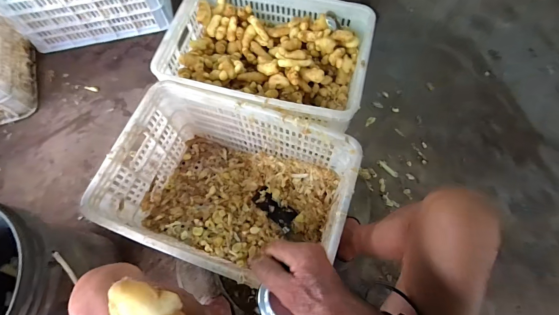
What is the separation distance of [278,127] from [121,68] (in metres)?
0.748

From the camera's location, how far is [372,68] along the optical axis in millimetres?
1042

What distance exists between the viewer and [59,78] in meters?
1.088

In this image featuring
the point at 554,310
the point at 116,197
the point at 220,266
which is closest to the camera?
the point at 220,266

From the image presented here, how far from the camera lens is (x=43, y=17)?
1.003 meters

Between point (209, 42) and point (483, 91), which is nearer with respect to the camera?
point (209, 42)

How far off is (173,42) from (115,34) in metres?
0.508

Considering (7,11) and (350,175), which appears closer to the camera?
(350,175)

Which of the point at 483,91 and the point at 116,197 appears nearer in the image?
the point at 116,197

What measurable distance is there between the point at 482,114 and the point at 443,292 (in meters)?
0.807

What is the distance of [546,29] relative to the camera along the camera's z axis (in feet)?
3.696

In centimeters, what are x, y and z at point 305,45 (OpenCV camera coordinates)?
(7.8, -33.6, 87.8)

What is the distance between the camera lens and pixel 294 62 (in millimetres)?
790

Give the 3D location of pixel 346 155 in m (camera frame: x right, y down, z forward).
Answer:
(0.156, -0.004, 0.689)

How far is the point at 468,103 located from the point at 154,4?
3.836 feet

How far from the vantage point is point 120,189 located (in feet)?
2.295

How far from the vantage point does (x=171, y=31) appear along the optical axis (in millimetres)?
790

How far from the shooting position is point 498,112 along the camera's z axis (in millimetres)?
952

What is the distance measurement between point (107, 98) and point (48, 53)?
1.048ft

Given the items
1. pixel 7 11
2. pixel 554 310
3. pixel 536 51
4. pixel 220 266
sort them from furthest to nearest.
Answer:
pixel 536 51, pixel 7 11, pixel 554 310, pixel 220 266

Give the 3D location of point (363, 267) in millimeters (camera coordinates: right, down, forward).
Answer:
(232, 305, 815)

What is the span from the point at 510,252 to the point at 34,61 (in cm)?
173.2

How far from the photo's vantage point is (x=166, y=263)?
2.718 feet
